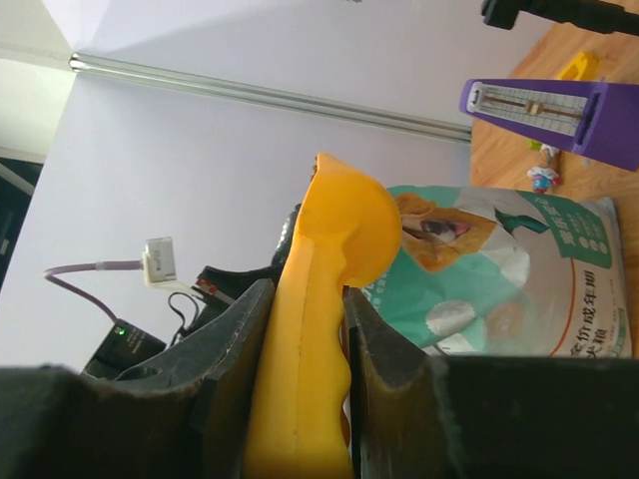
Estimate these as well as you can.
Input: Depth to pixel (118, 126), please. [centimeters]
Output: about 96.6 centimetres
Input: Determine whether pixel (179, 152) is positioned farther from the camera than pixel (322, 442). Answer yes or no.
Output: yes
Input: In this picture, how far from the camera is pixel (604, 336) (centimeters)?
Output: about 41.3 centimetres
